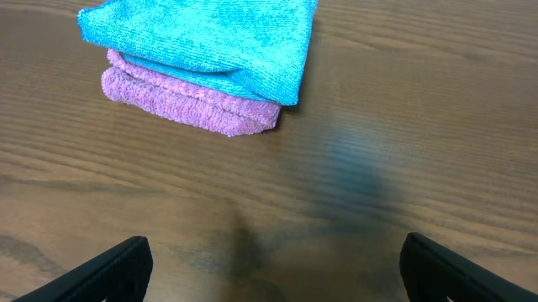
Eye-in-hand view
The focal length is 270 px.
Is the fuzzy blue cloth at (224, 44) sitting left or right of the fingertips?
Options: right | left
left
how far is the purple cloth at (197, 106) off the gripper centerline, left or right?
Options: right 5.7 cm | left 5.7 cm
left 5.7 cm
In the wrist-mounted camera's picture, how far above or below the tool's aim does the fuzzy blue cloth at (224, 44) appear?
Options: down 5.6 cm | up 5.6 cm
up 5.6 cm
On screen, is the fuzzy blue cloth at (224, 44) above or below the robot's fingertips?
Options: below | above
above
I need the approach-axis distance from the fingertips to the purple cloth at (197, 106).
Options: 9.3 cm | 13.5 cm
13.5 cm
